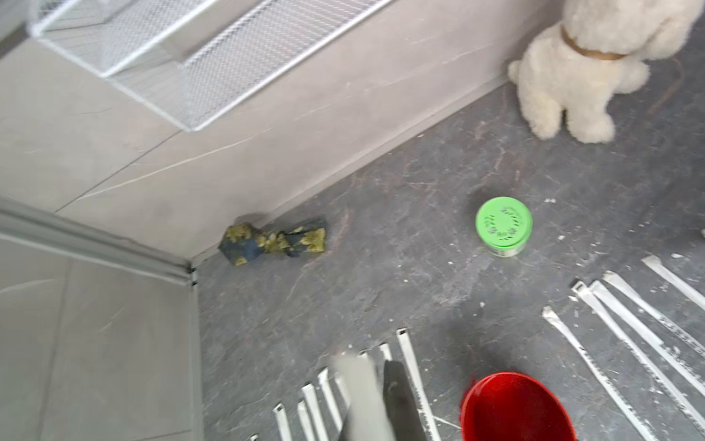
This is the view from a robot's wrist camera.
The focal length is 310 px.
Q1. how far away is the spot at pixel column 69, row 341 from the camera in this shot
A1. 50.9 centimetres

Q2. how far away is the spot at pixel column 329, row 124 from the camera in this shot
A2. 53.5 centimetres

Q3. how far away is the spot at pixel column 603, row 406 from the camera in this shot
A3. 33.0 centimetres

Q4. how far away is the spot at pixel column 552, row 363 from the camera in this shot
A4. 36.2 centimetres

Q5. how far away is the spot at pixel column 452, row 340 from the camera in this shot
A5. 42.1 centimetres

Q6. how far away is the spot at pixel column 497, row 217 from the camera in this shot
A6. 40.1 centimetres

